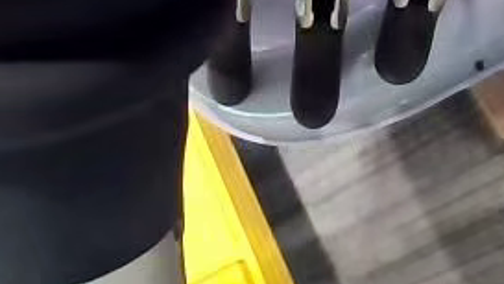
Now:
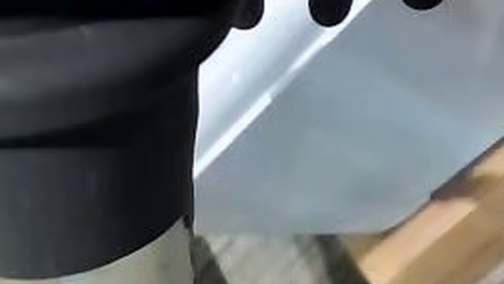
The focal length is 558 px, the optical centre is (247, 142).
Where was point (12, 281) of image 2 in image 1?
on the gripper
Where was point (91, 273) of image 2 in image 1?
on the gripper
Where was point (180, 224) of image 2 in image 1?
on the gripper
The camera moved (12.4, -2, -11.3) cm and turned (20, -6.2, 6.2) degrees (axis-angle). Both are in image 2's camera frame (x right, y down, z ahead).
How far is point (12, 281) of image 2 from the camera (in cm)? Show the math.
Same point in image 1: it moves with the camera, so can't triangulate
Estimated depth ≈ 6.2 cm
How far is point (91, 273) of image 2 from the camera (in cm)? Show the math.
Same point in image 1: it moves with the camera, so can't triangulate
Estimated depth ≈ 6.1 cm
